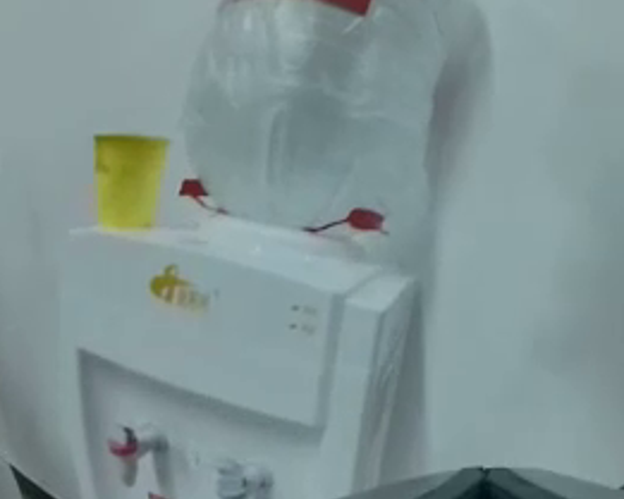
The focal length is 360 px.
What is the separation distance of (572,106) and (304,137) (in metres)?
0.400

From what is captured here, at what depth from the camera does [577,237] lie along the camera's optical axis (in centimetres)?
41.7

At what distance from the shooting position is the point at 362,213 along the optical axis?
349 mm

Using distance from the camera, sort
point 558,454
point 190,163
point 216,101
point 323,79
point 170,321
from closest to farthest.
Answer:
point 170,321 → point 323,79 → point 216,101 → point 190,163 → point 558,454

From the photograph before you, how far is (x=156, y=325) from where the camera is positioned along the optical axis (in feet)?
0.947

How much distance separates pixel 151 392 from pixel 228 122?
248mm

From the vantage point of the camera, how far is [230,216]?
0.374 metres

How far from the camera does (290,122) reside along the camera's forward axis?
324mm

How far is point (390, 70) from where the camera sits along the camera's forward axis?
1.060ft

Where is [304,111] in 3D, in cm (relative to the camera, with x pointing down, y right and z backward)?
(-11.8, -1.1, -31.9)

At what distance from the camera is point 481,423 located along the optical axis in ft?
1.533

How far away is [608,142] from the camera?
400 millimetres

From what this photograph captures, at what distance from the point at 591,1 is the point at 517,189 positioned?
0.356 meters

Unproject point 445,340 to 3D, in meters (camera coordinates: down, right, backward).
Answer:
(0.132, 0.187, -0.488)

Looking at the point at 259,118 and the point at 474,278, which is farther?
the point at 474,278

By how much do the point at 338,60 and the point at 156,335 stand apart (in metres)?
0.260

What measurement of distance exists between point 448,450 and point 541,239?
1.195ft

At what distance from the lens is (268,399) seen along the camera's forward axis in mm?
258

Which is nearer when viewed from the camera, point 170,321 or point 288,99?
point 170,321

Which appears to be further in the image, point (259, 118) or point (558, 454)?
point (558, 454)

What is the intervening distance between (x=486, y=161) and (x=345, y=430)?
0.409 m

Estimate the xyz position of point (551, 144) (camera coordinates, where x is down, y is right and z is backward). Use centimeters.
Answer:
(-16.6, 32.5, -43.4)

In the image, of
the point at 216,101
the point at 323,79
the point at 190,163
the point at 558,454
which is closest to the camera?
the point at 323,79
